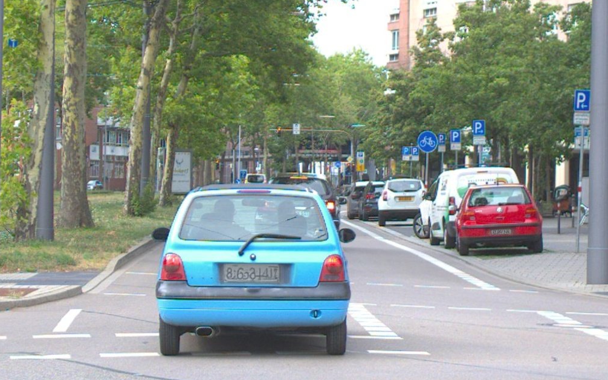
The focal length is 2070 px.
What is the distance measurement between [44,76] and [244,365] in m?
17.8

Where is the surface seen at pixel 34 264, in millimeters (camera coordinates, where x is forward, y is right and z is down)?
(30706, -4006, 1109)

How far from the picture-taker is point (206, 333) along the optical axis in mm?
16182

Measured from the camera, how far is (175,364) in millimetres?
16642

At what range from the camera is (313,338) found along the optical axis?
16283 millimetres

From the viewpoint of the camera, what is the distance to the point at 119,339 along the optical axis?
1877 centimetres

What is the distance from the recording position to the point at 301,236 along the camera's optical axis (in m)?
17.2

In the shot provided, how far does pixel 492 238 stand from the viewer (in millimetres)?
41770

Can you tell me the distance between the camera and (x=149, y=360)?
17.0 metres

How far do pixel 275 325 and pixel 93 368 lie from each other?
62.0 inches

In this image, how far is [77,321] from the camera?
2096 cm

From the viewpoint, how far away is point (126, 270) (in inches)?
1208

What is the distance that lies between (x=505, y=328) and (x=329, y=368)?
6017mm

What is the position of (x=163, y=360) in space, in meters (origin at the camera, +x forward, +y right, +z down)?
(17.02, -1.16, 1.40)

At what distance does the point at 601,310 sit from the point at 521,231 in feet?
50.0

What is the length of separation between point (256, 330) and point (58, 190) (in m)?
18.3

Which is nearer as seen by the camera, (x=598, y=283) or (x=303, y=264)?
(x=303, y=264)

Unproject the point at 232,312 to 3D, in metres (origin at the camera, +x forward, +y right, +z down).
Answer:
(16.14, -0.55, 0.95)

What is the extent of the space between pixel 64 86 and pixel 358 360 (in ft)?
60.4
